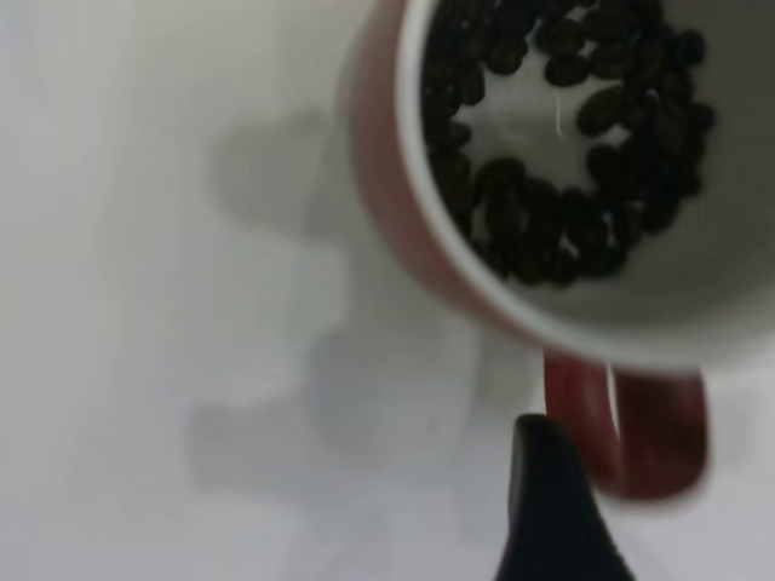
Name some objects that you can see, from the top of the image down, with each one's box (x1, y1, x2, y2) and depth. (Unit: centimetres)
dark coffee bean: [582, 10, 635, 44], 19.2 cm
dark coffee bean: [535, 18, 585, 57], 19.3 cm
dark coffee bean: [486, 39, 528, 75], 19.4 cm
dark coffee bean: [590, 42, 633, 80], 19.4 cm
dark coffee bean: [545, 56, 590, 87], 19.6 cm
dark coffee bean: [457, 64, 486, 107], 19.4 cm
dark coffee bean: [659, 70, 694, 103], 19.2 cm
dark coffee bean: [578, 87, 624, 137], 19.7 cm
dark coffee bean: [423, 91, 460, 122], 19.4 cm
dark coffee bean: [620, 93, 658, 132], 19.5 cm
dark coffee bean: [425, 121, 472, 151], 19.6 cm
dark coffee bean: [429, 151, 471, 186], 19.7 cm
dark coffee bean: [475, 157, 526, 200], 20.0 cm
dark coffee bean: [518, 178, 559, 215], 20.0 cm
dark coffee bean: [641, 189, 679, 234], 19.4 cm
dark coffee bean: [580, 247, 627, 280], 19.8 cm
dark coffee bean: [550, 248, 580, 288], 20.0 cm

